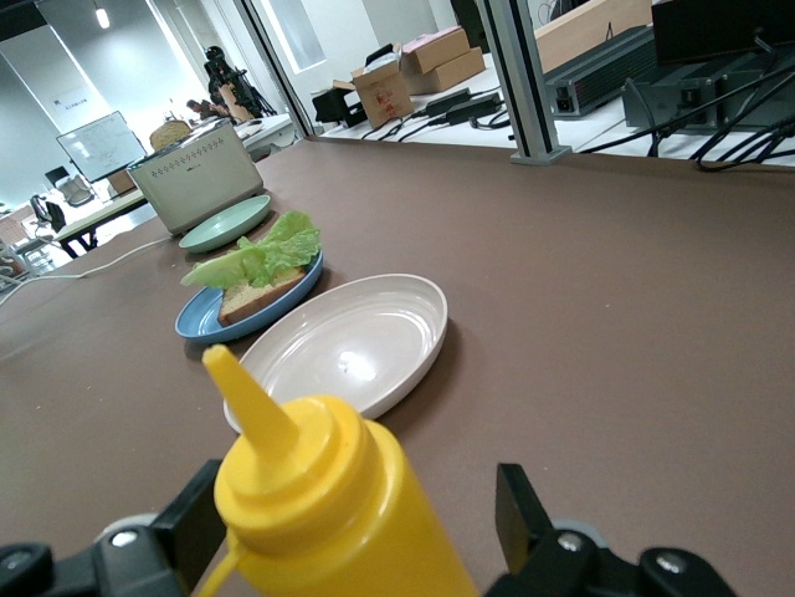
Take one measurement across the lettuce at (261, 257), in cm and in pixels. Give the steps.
Physical span ≈ 14.4 cm
Opposite edges: (209, 287), (315, 228)
Span in pixels = sqrt((315 - 209)^2 + (287 - 228)^2) = 121 px
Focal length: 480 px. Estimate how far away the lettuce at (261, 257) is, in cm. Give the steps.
Depth = focal length * physical span / span in pixels = 480 * 14.4 / 121 = 57.1 cm
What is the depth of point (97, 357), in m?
0.67
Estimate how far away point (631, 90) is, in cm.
56.4
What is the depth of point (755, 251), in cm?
33.0
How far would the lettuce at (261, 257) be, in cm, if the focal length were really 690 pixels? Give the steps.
Depth = focal length * physical span / span in pixels = 690 * 14.4 / 121 = 82.1 cm
